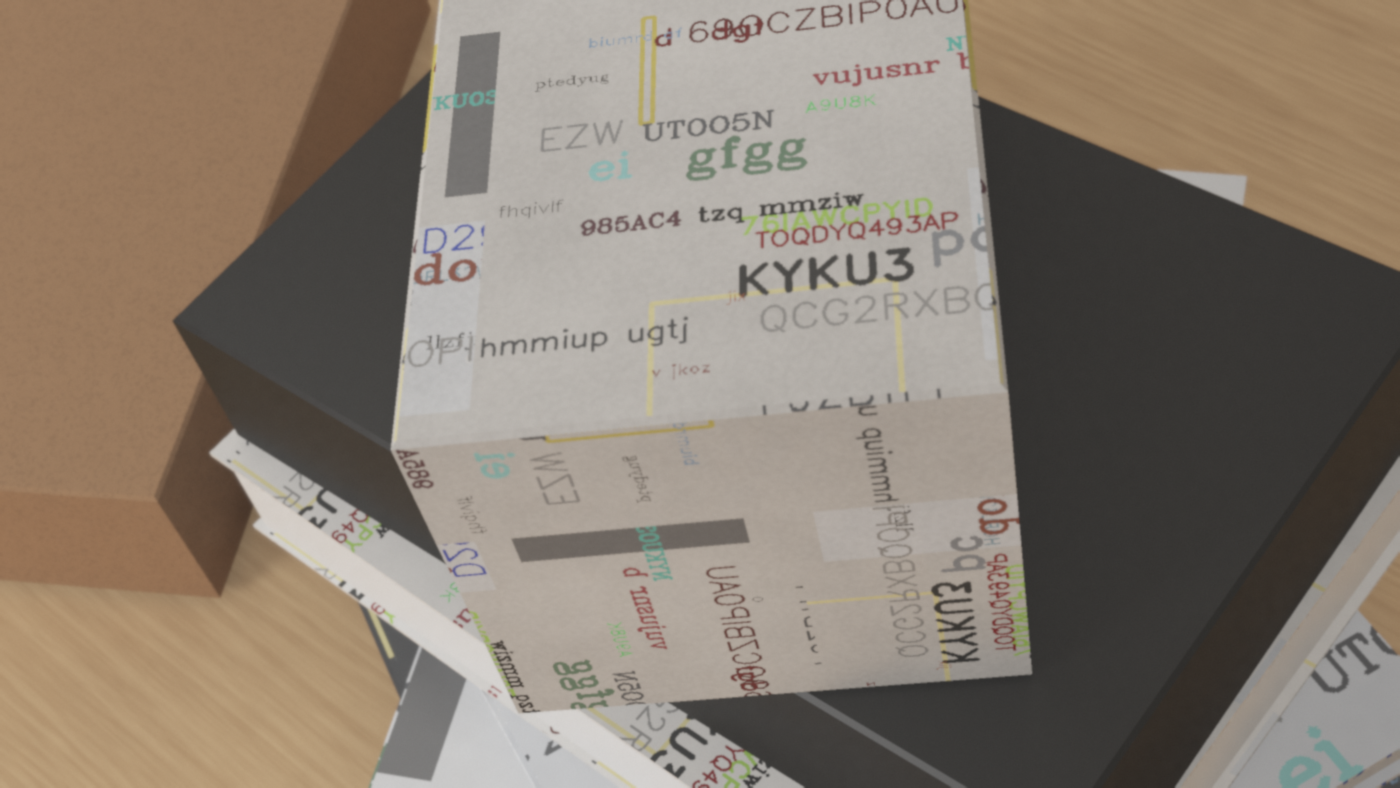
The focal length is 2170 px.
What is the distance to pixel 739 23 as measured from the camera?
0.957 feet

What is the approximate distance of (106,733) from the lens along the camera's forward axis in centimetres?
46.8

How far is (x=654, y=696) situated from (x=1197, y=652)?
76 mm

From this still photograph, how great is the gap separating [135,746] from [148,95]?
159 millimetres

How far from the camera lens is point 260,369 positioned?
1.182ft

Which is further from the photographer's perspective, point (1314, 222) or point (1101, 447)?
point (1314, 222)

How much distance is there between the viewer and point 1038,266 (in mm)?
346

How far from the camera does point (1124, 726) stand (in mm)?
296

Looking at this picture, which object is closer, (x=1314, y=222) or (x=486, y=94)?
(x=486, y=94)

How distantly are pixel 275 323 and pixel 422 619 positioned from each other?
6.0cm

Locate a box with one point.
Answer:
(712, 349)

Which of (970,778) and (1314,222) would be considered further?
(1314,222)

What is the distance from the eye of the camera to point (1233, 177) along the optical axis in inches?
17.47

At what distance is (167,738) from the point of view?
46.5cm

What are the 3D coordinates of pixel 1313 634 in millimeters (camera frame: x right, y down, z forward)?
(102, 40, 360)

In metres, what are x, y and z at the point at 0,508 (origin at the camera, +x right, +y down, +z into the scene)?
(-0.150, 0.025, 0.465)

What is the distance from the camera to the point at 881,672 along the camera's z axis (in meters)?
0.302

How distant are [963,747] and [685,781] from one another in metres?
0.060
